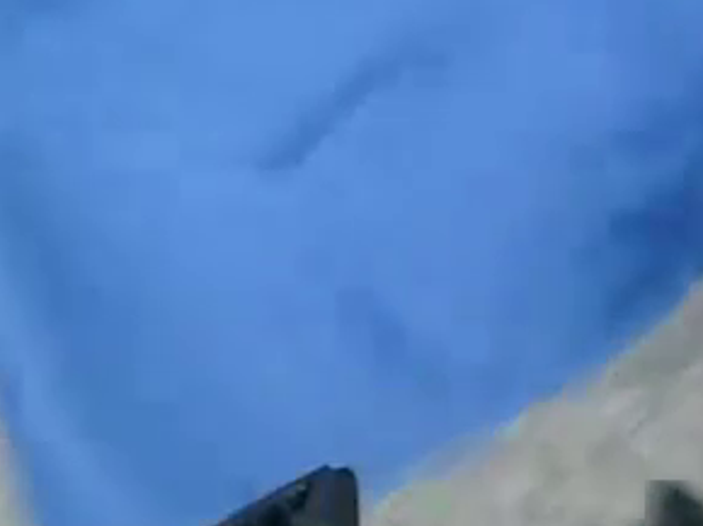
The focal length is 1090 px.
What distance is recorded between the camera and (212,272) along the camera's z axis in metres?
0.218

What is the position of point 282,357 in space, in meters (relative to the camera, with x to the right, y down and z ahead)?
(-0.014, 0.019, 0.222)

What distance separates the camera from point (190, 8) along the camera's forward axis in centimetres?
20.7

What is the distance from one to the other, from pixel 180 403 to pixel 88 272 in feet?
0.105

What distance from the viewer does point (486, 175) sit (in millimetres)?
215

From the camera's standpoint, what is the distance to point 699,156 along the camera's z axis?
215 millimetres

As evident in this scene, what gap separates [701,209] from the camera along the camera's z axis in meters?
0.218

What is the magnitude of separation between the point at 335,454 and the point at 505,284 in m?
0.050

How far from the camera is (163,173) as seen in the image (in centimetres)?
21.3

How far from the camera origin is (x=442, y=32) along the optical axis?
0.209 meters

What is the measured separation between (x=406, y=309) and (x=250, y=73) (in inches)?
2.16

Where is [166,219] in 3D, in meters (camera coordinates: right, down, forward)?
(-0.036, -0.008, 0.215)

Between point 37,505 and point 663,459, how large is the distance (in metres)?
0.131

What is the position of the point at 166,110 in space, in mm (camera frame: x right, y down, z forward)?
(-35, -29, 211)

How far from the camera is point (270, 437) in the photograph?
0.742 ft

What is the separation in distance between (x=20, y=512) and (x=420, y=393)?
85 millimetres

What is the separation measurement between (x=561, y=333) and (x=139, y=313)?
0.280 feet

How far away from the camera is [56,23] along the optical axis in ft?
0.678
